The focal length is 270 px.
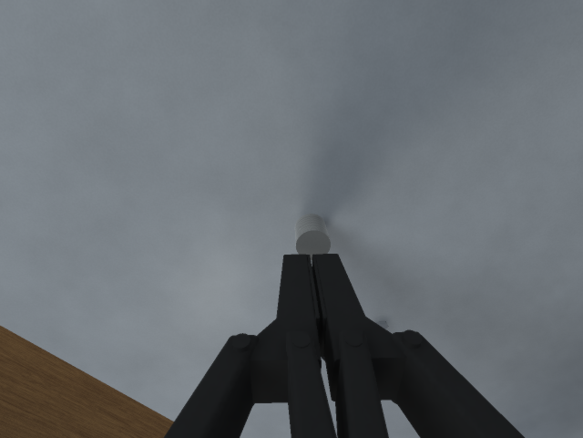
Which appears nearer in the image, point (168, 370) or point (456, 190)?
point (456, 190)

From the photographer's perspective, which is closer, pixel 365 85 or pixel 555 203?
pixel 365 85

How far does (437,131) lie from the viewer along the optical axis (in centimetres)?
11.6

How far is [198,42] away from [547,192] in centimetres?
17.1

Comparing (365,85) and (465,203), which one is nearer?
(365,85)

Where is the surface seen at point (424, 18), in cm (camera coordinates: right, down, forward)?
(4.9, -7.4, 9.8)

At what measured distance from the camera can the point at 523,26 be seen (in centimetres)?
10.0

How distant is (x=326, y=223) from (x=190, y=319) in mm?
103

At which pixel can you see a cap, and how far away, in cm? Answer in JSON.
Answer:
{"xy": [311, 235], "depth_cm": 11.8}

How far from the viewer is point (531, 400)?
0.20 meters

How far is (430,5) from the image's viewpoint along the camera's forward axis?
0.318ft

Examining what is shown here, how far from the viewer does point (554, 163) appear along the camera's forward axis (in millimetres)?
123

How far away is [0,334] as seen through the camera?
3.694ft

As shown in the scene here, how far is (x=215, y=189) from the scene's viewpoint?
126 mm

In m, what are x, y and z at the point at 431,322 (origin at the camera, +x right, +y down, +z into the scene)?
(0.088, 0.065, 0.167)

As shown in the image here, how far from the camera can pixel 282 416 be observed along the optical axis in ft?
0.69

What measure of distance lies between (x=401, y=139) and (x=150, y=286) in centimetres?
15.2

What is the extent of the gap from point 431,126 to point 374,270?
0.255 ft
